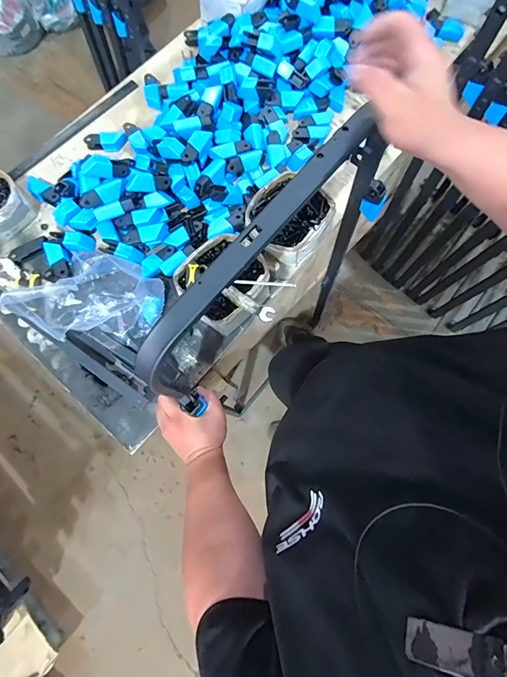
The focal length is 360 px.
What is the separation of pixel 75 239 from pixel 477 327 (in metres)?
1.37

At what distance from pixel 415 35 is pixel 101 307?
574mm

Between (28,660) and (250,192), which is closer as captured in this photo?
(250,192)

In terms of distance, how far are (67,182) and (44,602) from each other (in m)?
1.37

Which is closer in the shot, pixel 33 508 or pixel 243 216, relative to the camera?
pixel 243 216

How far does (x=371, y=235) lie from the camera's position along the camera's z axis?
1.47m

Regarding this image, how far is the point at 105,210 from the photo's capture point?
0.67m

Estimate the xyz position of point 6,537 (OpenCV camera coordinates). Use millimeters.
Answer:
(-869, 681, 1319)

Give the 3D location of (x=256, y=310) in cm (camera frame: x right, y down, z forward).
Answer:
(0.4, -5.1, 60.2)

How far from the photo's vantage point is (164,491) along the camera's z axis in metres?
1.37

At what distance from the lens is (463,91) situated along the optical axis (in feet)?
2.33

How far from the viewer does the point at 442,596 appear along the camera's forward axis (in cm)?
20.2

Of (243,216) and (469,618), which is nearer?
(469,618)

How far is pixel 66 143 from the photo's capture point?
752mm

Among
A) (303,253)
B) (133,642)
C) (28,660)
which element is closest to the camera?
(303,253)

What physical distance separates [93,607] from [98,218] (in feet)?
4.45

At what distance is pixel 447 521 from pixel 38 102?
2192 millimetres

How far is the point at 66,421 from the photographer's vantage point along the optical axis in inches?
54.14

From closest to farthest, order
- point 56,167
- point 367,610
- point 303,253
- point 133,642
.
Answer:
point 367,610 → point 303,253 → point 56,167 → point 133,642

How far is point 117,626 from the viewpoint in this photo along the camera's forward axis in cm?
135.5

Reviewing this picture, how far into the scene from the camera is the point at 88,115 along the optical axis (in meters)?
0.77

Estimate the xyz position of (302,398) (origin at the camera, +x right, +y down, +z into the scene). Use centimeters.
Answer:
(5.7, 6.6, 43.8)

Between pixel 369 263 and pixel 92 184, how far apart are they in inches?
44.95
